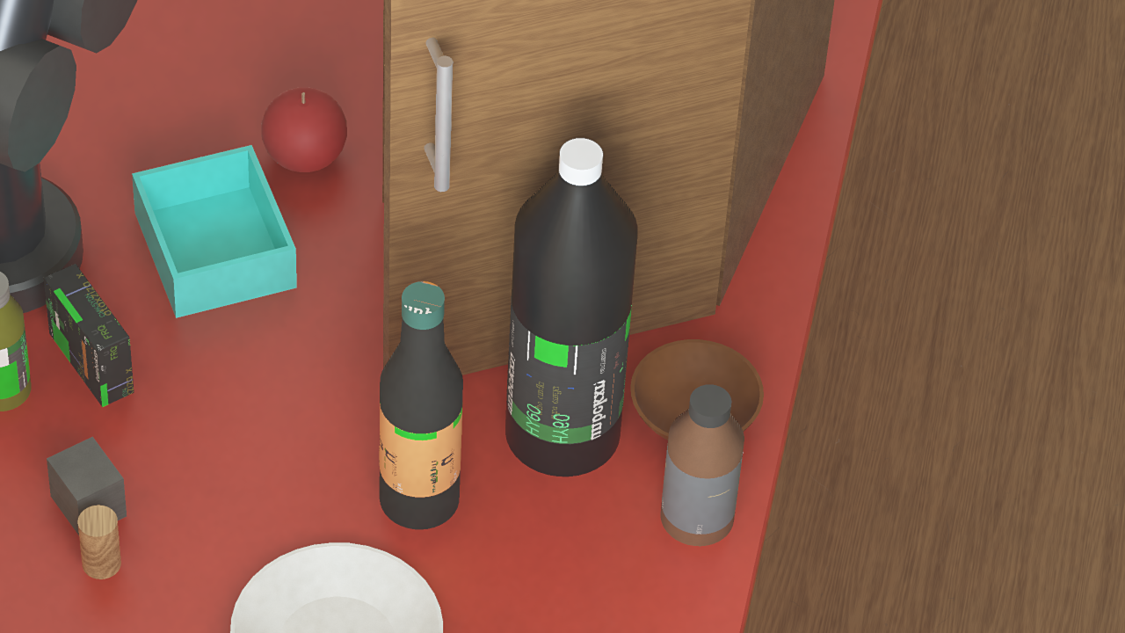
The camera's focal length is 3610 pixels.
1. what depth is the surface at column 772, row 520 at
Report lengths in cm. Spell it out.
three hundred seventy-two centimetres
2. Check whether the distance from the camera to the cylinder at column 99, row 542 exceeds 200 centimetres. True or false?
true
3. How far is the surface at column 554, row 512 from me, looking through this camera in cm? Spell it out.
two hundred seventy centimetres
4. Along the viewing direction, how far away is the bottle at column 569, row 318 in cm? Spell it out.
two hundred fifty-eight centimetres
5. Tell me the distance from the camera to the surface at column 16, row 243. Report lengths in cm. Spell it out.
two hundred seventy-eight centimetres
